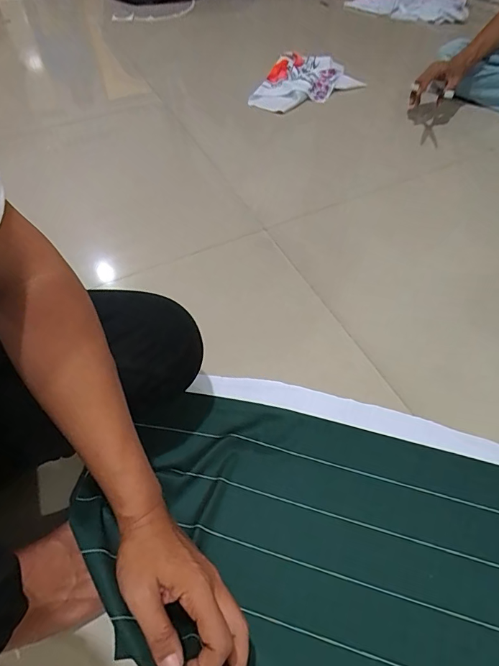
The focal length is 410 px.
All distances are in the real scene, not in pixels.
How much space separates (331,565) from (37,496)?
364 millimetres

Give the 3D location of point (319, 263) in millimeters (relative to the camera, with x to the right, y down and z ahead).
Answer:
(138, -136, 811)

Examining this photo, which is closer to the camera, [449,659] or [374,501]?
[449,659]

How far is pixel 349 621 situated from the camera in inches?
17.08

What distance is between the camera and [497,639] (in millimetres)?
421

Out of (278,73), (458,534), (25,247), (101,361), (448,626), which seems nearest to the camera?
(25,247)

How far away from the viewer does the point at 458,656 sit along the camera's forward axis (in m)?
0.41

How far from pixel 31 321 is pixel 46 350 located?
27mm

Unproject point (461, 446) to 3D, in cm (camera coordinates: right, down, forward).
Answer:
(27.8, 14.9, 54.0)

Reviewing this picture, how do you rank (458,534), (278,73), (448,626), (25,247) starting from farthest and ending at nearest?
1. (278,73)
2. (458,534)
3. (448,626)
4. (25,247)

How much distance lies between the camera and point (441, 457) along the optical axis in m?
0.54

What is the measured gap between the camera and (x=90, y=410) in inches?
14.47

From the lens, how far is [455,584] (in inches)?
17.74

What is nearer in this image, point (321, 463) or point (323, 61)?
point (321, 463)

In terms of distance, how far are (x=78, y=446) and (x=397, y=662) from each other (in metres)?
0.38

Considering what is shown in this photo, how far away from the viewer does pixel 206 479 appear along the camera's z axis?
51.8cm

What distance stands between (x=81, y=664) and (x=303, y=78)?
125.0cm

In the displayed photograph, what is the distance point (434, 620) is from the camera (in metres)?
0.43

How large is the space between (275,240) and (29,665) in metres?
0.70

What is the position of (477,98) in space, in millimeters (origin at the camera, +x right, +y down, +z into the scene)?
(566, -582, 1022)

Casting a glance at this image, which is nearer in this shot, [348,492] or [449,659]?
[449,659]

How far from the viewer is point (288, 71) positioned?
1116mm

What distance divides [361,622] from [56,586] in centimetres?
31.6
